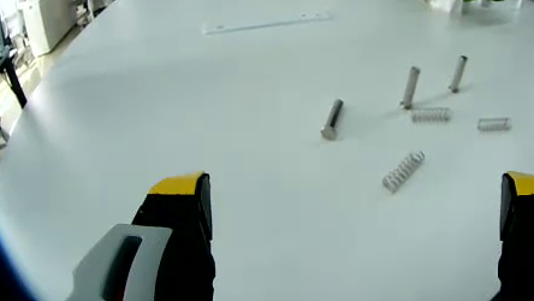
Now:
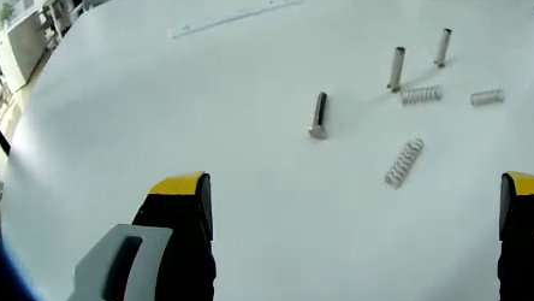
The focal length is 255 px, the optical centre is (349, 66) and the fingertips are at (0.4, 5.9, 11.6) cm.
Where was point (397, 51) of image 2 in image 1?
[412, 71]
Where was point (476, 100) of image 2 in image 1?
[483, 126]
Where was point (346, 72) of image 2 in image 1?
[363, 87]
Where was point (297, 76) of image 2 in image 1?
[318, 84]
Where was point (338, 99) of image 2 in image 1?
[353, 109]
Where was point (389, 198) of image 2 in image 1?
[388, 204]
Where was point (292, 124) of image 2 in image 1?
[305, 128]
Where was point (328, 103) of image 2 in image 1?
[343, 110]
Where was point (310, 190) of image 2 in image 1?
[314, 185]
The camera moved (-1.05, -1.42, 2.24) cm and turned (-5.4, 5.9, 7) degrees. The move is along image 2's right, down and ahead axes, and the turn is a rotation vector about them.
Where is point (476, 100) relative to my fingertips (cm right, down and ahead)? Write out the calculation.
In image 1: (483, 126)
Lens distortion: too large to triangulate
Depth ≈ 28.7 cm
Right of the camera ≈ 15.8 cm
Down from the camera ≈ 4.2 cm
Offset = (right, down, depth) − fingertips = (15.8, 4.2, 28.7) − (0.4, 5.9, 11.6) = (15.4, -1.7, 17.1) cm
Between the fingers? no
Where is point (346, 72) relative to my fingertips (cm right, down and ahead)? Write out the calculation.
In image 1: (363, 87)
Lens distortion: small
With the camera's turn undone = (363, 87) rotated by (5.4, -5.9, -7) degrees = (338, 63)
Shift in y = 63 − 72 = -9 px, too small to triangulate
Depth ≈ 33.7 cm
Right of the camera = (x − centre x) × depth ÷ focal length = (346 − 349) × 33.7 ÷ 255 = -0.4 cm
Down from the camera = (y − centre y) × depth ÷ focal length = (72 − 66) × 33.7 ÷ 255 = 0.8 cm
Offset = (right, down, depth) − fingertips = (-0.4, 0.8, 33.7) − (0.4, 5.9, 11.6) = (-0.8, -5.1, 22.1) cm
Between the fingers? no
